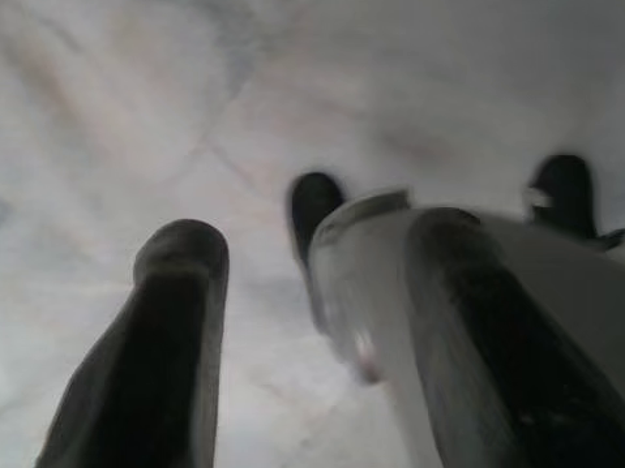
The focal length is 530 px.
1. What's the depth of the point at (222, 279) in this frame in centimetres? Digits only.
9.2
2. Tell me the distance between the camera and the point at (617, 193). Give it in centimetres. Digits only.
59.8
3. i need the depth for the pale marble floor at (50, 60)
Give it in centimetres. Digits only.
54.6
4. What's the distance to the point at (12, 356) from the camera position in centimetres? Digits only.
59.7
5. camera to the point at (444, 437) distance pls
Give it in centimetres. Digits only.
8.3
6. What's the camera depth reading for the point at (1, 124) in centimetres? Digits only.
55.5
